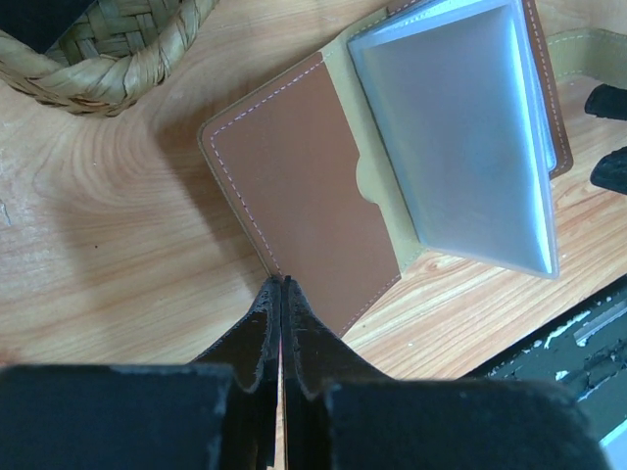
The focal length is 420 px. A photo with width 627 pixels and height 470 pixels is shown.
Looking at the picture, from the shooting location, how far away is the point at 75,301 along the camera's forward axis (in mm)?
140

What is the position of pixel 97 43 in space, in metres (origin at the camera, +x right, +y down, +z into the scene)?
(-0.066, -0.059, 0.125)

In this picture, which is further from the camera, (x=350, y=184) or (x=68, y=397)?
(x=350, y=184)

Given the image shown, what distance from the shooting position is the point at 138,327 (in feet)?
0.50

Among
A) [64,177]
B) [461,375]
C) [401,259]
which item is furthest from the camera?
[461,375]

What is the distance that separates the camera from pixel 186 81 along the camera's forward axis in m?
0.14

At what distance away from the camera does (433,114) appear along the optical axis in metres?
0.15

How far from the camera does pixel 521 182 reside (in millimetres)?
139

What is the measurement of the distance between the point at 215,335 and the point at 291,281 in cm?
5.0

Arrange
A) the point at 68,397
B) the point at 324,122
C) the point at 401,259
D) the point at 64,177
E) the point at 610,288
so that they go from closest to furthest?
1. the point at 68,397
2. the point at 64,177
3. the point at 324,122
4. the point at 401,259
5. the point at 610,288

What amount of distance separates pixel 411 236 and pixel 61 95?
0.462 feet

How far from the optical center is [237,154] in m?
0.13

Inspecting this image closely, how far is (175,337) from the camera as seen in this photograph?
16.0 centimetres

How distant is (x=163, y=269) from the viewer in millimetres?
152

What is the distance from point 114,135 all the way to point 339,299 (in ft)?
0.32

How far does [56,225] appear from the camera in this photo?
0.13 metres

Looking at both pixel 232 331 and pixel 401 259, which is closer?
pixel 232 331

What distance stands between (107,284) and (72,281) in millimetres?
11

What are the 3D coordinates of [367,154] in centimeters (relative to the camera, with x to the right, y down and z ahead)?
(2.1, -3.1, 16.5)

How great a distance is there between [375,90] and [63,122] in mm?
109

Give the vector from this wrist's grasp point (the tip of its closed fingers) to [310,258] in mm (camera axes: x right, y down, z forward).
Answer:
(10, -11, 3)

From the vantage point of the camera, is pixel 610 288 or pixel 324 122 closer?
pixel 324 122

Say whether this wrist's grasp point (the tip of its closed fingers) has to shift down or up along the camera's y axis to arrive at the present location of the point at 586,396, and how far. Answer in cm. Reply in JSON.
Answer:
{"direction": "down", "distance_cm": 9.4}

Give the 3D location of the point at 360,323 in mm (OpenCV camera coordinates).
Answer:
(21, 42, 200)

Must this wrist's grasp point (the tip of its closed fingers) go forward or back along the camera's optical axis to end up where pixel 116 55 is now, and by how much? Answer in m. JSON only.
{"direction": "back", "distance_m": 0.021}

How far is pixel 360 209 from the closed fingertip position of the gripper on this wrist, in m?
0.04

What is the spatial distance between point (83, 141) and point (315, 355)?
10.4cm
